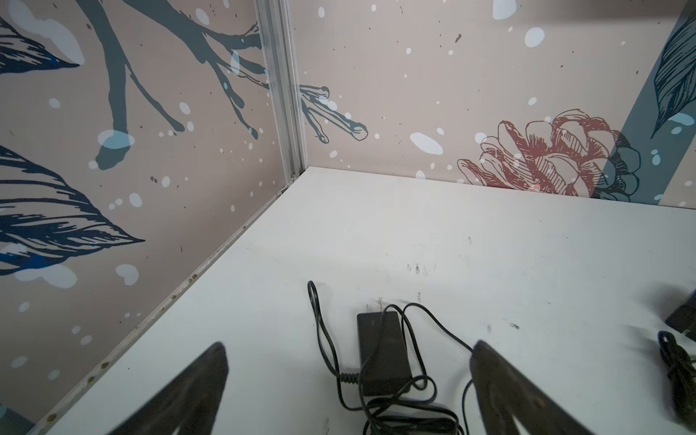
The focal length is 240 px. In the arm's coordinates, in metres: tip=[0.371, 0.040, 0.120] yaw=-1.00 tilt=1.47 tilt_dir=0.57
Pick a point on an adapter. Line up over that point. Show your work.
Adapter: pixel (388, 375)
Spot straight below the gripper: below the picture
Offset right in the picture ≈ 0.029 m
Offset up in the picture ≈ 0.035 m
Picture right, in the arm's axes = (cos(yaw), sin(yaw)) = (cos(-1.00), sin(-1.00)) = (0.540, -0.841)
Picture up, in the arm's axes = (-sin(yaw), cos(yaw)) = (0.841, 0.540)
Move = offset right × picture right + offset up × picture up = 0.029 × (0.540, -0.841) + 0.035 × (0.841, 0.540) = (0.045, -0.005) m
Goal = tip + move = (0.371, 0.040) + (0.045, -0.005) = (0.416, 0.035) m
Length of the move = √(0.045² + (-0.005)²) = 0.045 m
Lined up before the move (within 0.02 m)? 0.045 ≥ 0.02, so no
